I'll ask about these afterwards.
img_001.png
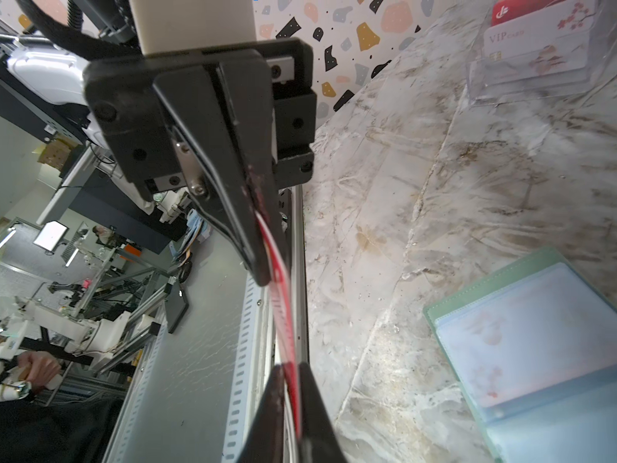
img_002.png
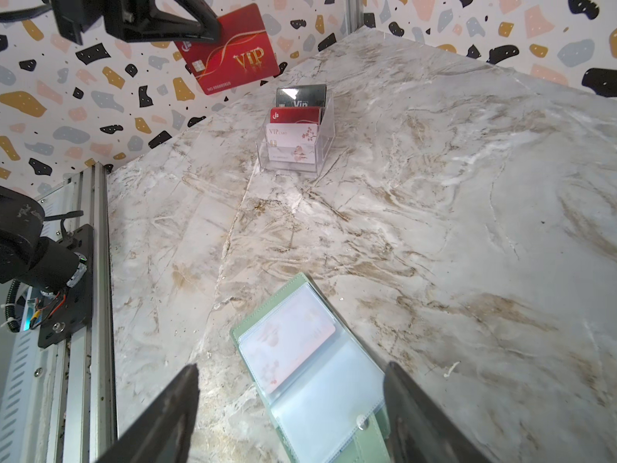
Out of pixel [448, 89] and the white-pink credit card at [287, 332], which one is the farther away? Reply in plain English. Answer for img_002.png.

Pixel [448, 89], I'd say.

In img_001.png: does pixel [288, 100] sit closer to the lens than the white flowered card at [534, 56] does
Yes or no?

Yes.

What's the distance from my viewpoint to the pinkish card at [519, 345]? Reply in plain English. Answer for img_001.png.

It's about 0.187 m away.

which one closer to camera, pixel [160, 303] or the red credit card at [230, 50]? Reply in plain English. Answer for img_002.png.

It looks like the red credit card at [230, 50] is nearer.

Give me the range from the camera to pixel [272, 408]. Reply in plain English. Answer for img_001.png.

I'd say 0.071 m.

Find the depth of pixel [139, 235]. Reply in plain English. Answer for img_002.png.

Somewhere near 0.409 m.

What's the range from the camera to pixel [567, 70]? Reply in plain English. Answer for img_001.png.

0.260 m from the camera.

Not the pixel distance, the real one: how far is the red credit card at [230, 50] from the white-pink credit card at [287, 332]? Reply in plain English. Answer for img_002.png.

My estimate is 0.256 m.

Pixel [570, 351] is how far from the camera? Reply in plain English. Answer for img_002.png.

It's roughly 0.227 m from the lens.

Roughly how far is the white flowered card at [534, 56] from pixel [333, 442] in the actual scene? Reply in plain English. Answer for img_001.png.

~0.373 m

